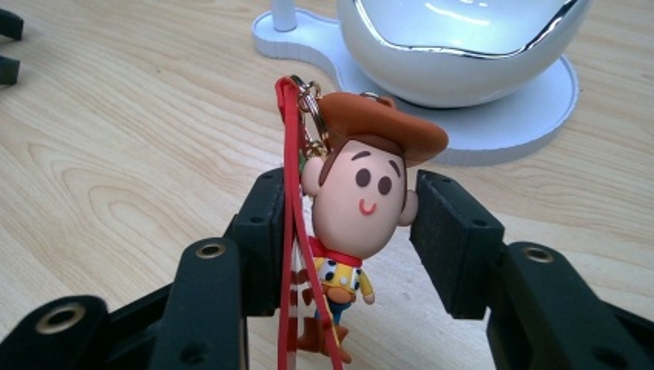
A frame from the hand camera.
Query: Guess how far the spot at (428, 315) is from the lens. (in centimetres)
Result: In this image, the depth of the spot at (428, 315) is roughly 15.9 centimetres.
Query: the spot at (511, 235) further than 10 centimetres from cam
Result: Yes.
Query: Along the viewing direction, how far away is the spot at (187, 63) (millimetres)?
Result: The z-distance from the camera to the spot at (187, 63) is 288 millimetres.
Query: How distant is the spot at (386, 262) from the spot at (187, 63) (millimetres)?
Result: The vector from the spot at (187, 63) to the spot at (386, 262) has a length of 238 millimetres.
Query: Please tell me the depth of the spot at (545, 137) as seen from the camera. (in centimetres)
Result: The estimated depth of the spot at (545, 137) from the camera is 20.6 centimetres.
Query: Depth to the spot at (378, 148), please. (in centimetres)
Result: The distance between the lens and the spot at (378, 148) is 8.8 centimetres.
